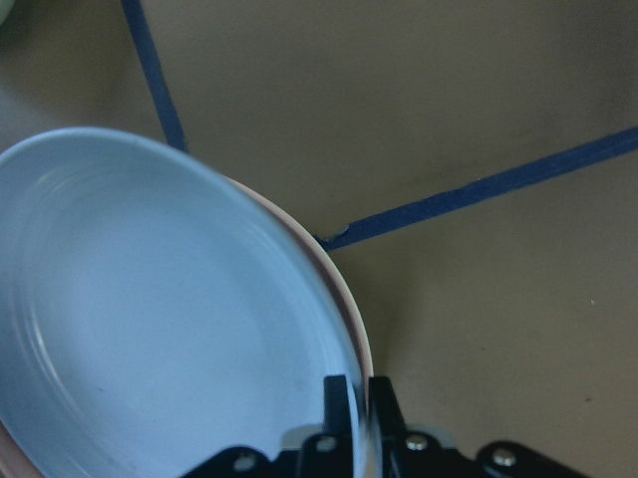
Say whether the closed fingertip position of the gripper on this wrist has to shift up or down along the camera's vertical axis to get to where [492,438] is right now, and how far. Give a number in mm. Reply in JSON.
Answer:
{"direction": "down", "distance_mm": 39}

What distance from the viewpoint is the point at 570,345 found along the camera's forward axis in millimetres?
215

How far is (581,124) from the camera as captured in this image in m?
0.209

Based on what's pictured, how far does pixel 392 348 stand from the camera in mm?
228

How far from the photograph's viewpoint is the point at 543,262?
0.215 m

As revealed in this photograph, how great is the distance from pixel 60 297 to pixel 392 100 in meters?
0.173

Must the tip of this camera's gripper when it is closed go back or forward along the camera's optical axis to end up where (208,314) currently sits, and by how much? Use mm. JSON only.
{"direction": "forward", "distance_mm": 26}

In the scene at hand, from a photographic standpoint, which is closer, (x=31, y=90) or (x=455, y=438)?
(x=455, y=438)

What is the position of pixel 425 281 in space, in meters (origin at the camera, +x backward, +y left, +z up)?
(-0.224, -0.050, -0.020)

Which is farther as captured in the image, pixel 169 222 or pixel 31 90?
pixel 31 90

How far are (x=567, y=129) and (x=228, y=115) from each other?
0.161 m

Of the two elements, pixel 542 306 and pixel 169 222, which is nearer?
pixel 169 222

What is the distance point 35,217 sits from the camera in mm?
184

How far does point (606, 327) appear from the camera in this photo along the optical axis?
0.697ft

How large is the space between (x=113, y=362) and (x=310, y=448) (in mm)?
125

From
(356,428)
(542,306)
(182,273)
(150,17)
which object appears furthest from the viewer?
(150,17)

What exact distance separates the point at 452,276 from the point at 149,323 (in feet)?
0.454

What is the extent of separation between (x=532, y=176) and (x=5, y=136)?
277 mm

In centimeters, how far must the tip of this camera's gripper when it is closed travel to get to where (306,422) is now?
3.3

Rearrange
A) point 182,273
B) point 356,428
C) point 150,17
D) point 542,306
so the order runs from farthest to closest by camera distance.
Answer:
point 150,17
point 542,306
point 182,273
point 356,428

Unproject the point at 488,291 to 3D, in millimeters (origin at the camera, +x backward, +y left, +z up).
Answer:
(-220, -79, -25)

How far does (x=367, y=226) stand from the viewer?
8.91 inches

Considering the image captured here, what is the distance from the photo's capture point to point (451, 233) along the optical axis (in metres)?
0.221

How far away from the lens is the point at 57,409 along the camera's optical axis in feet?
0.673

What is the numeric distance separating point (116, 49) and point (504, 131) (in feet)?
0.659

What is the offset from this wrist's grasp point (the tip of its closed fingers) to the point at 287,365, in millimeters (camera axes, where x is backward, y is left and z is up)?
(-21, 25, 8)

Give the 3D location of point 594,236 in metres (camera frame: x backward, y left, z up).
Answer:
(-0.211, -0.125, 0.001)
